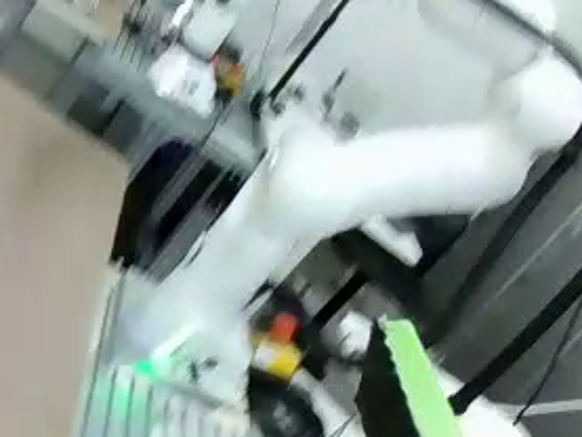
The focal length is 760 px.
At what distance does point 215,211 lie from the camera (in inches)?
85.09

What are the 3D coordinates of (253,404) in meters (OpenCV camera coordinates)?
(-0.054, 0.293, 1.181)

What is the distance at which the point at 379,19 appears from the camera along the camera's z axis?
330.5 centimetres

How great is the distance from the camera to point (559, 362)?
10.797ft

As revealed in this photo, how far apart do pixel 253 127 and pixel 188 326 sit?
4.614 feet

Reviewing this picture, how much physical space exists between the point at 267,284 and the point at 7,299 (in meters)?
0.428

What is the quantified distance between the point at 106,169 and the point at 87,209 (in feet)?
0.479

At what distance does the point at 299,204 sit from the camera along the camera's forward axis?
98.0cm

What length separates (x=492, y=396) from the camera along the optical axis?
11.594 ft

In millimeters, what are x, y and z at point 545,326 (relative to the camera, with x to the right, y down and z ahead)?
(240, 102, 687)

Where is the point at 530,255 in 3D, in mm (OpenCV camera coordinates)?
(1242, 200, 3821)

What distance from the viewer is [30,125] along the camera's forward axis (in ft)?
3.449

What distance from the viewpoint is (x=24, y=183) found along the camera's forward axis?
927mm

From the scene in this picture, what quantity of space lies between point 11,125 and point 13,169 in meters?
0.110

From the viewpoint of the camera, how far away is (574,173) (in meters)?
3.850

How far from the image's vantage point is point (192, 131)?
6.857ft

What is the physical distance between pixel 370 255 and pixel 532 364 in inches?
50.90
